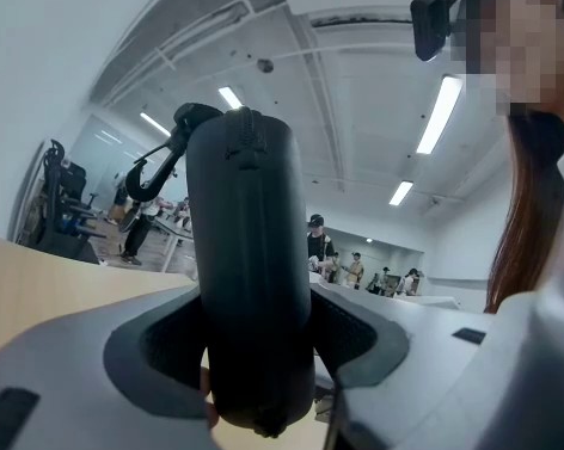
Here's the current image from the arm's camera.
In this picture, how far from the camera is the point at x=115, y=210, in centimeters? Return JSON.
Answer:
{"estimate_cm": 353.5}
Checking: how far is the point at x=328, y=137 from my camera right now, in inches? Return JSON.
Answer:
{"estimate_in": 132.5}
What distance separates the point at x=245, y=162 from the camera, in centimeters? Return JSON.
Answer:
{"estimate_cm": 6.6}
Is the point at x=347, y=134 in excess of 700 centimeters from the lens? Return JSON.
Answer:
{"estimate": false}
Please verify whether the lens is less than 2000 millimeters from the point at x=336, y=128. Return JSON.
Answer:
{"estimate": false}
